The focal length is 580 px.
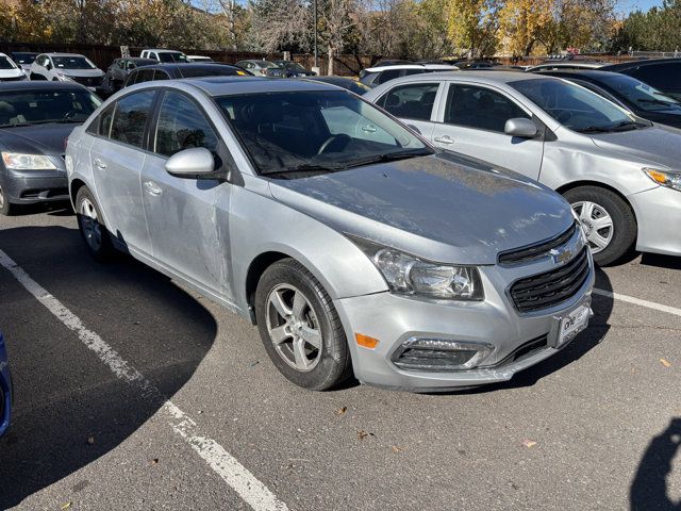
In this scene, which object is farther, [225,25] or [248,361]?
[225,25]

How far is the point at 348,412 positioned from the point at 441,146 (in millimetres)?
3701

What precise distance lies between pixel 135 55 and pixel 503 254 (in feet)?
114

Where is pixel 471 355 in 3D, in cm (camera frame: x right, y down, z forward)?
(63, 48, 276)

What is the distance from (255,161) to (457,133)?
3131mm

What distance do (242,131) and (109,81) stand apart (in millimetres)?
17659

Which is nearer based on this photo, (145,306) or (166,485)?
(166,485)

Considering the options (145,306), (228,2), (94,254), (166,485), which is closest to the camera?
(166,485)

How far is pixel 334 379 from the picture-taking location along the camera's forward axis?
10.1 feet

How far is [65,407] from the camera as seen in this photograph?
319 centimetres

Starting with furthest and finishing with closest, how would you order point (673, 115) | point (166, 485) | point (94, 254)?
point (673, 115), point (94, 254), point (166, 485)

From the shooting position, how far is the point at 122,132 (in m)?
4.62

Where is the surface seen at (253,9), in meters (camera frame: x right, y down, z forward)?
(-6.52, -18.53, 43.44)

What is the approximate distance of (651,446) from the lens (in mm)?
2799

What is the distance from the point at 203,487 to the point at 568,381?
6.89ft

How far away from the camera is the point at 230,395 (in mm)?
3289

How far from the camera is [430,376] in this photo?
2781mm

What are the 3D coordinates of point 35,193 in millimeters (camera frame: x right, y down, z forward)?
(-3499, -714, 6629)

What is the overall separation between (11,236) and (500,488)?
5790 millimetres

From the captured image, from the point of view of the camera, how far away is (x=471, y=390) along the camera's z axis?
10.7 ft

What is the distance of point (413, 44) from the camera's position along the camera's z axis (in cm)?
4647

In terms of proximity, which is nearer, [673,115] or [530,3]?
[673,115]

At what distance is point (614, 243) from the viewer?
196 inches
